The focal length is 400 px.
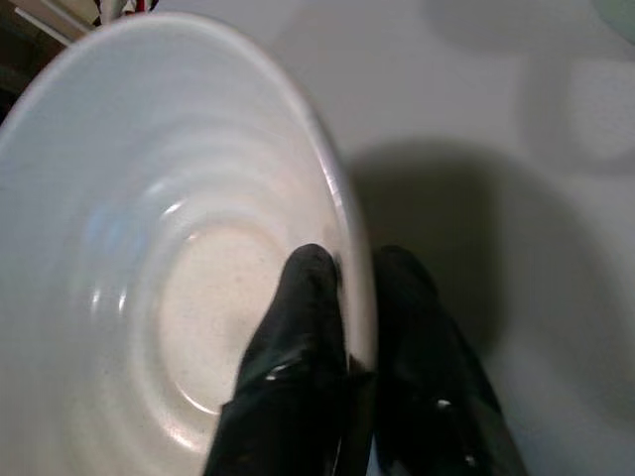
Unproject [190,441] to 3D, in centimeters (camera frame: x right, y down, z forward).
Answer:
(-4.2, 6.9, 13.3)

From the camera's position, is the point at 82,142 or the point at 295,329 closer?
the point at 295,329

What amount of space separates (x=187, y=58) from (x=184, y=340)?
93 millimetres

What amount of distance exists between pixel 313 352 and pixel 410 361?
0.015 metres

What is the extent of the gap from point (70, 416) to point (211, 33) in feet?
0.464

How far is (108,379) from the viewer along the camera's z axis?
0.151 meters

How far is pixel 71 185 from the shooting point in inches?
6.03

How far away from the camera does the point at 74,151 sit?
0.487 feet

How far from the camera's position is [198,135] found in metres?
0.135

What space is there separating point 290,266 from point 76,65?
0.106 m

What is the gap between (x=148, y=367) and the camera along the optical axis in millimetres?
148

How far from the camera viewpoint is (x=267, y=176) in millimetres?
123

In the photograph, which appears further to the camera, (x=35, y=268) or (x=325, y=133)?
(x=35, y=268)

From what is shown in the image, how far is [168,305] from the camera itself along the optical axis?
15.1cm

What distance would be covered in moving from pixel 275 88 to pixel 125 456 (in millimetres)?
132

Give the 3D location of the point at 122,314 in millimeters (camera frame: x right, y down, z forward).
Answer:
(-77, 32, 158)

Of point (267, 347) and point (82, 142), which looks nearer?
point (267, 347)

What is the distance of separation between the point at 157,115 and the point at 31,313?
0.092 m

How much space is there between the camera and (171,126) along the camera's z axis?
13.8cm

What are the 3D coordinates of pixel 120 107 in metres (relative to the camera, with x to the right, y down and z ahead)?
(-0.068, -0.043, 0.138)

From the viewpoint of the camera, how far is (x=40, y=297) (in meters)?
0.156
